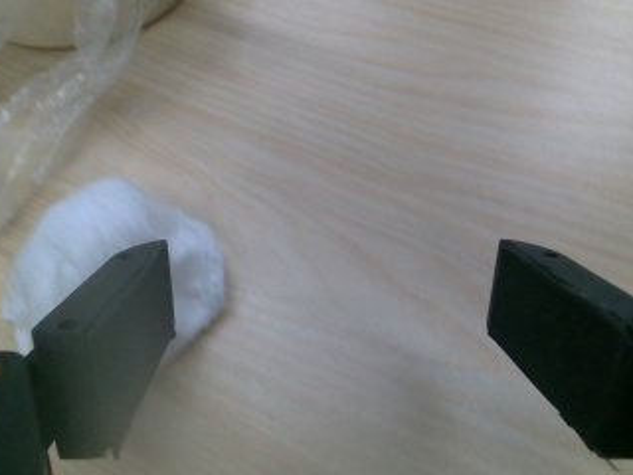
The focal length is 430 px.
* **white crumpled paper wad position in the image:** (99, 250)
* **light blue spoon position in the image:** Not found.
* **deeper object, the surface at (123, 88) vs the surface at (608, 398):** The surface at (123, 88).
